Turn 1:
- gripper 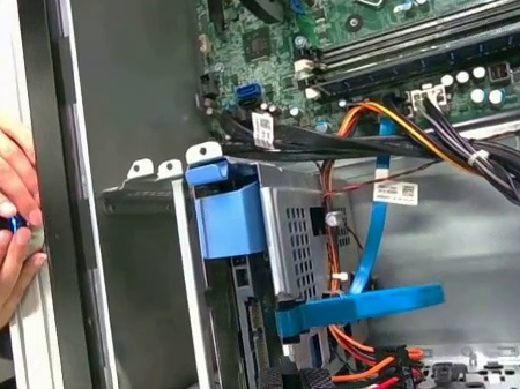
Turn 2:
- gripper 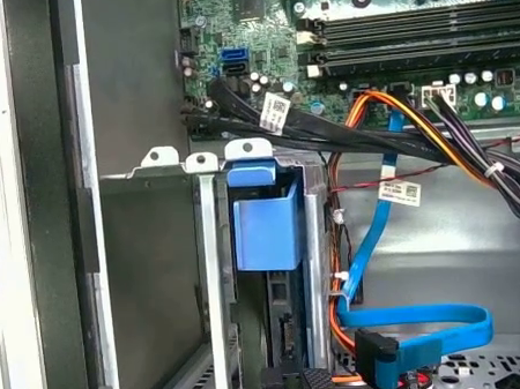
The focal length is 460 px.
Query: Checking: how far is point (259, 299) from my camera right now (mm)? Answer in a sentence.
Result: I'd estimate 174 millimetres.
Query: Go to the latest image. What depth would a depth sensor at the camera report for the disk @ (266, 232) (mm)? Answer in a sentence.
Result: It's 167 millimetres away.
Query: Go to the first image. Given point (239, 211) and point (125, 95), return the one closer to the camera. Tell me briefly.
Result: Point (239, 211), it seems.
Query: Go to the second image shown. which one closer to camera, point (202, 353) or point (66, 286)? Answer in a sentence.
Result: I'd say point (66, 286).
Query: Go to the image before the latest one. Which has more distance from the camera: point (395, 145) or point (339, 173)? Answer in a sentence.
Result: Point (339, 173) is deeper.
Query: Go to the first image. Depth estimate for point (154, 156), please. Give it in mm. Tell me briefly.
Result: Somewhere near 280 millimetres.
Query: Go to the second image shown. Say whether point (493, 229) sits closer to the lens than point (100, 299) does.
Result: Nope.
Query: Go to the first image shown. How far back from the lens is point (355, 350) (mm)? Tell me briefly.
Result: Looks like 225 millimetres.
